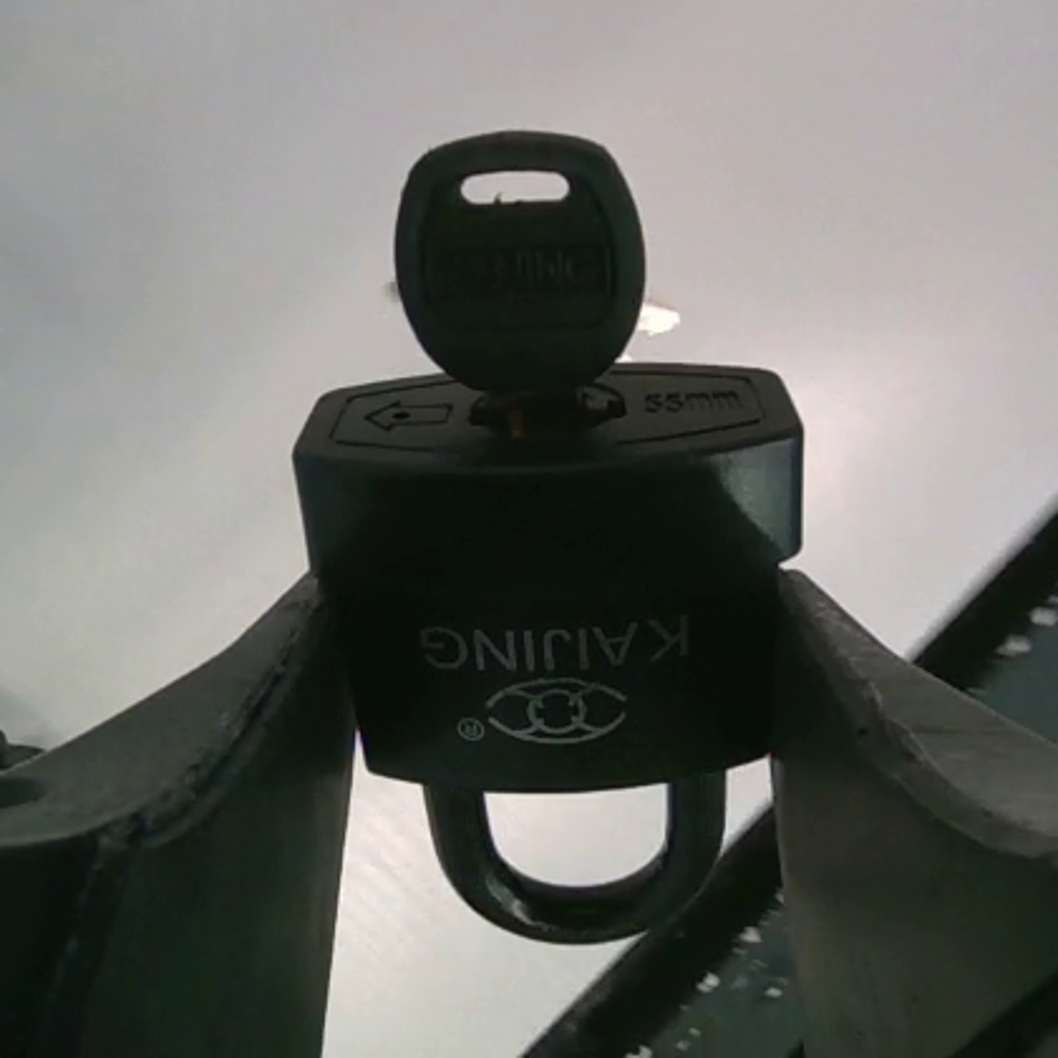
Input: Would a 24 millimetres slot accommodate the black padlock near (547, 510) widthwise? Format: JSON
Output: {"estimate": false}
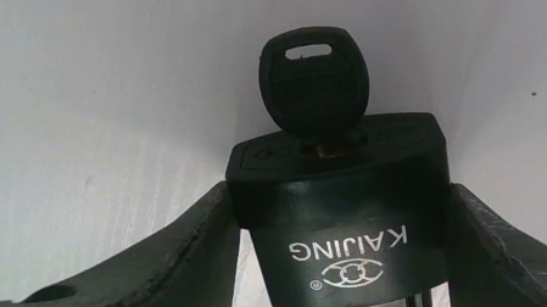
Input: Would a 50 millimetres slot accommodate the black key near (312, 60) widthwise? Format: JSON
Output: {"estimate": true}
